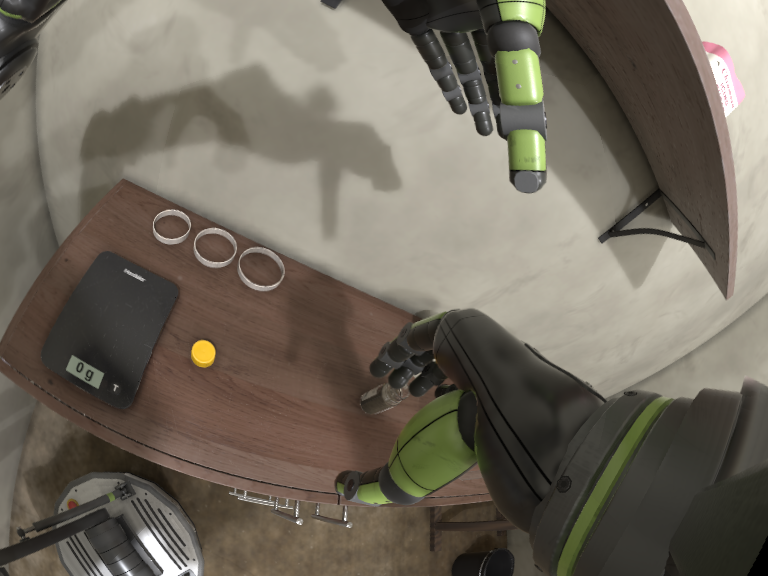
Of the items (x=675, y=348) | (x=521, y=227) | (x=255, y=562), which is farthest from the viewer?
(x=675, y=348)

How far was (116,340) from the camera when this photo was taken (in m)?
0.299

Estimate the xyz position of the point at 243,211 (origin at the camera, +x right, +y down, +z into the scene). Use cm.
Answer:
(-26.9, -14.7, 51.7)

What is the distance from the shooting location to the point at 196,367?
37.8 centimetres

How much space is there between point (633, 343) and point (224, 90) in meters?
1.442

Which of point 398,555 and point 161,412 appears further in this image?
point 398,555

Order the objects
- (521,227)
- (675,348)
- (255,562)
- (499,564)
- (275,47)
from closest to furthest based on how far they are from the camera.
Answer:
1. (275,47)
2. (521,227)
3. (255,562)
4. (675,348)
5. (499,564)

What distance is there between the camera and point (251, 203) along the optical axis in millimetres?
504

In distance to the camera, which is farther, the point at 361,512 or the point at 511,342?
the point at 361,512

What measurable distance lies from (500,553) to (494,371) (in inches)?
74.04

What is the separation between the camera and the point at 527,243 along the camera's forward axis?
1.824 ft

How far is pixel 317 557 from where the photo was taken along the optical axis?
34.53 inches

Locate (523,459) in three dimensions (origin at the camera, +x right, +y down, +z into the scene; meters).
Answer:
(0.035, 0.043, 0.060)

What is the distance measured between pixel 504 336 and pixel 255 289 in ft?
1.629

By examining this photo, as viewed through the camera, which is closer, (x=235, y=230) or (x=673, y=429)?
(x=673, y=429)

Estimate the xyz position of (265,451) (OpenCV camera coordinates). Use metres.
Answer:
(-0.175, 0.242, 0.373)

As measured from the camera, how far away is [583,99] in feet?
1.064

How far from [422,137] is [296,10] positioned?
0.875 ft

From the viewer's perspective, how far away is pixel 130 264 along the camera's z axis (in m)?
0.363

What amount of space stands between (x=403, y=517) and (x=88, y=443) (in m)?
1.458

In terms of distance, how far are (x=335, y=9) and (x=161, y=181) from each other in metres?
0.448

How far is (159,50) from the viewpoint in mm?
264

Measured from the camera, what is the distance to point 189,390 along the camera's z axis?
35.3 cm
